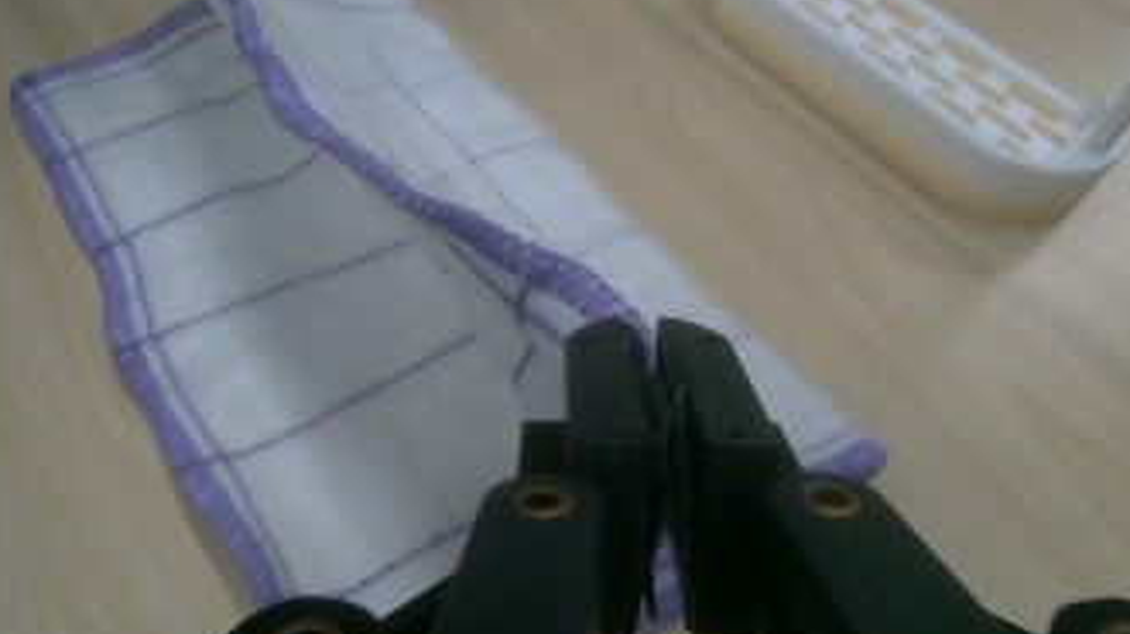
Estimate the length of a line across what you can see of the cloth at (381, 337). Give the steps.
Physical size ≈ 15.2 cm
Opposite edges: (208, 515), (562, 152)
Size in the image = √((562 − 208)² + (515 − 152)²) = 507 px
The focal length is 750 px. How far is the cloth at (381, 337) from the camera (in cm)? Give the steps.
Distance = focal length × physical size ÷ size in the image = 750 × 15.2 ÷ 507 = 22.5 cm
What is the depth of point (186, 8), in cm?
27.9
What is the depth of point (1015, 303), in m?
0.228
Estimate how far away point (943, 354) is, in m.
0.216
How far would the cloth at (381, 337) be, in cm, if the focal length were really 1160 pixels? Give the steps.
Distance = focal length × physical size ÷ size in the image = 1160 × 15.2 ÷ 507 = 34.8 cm
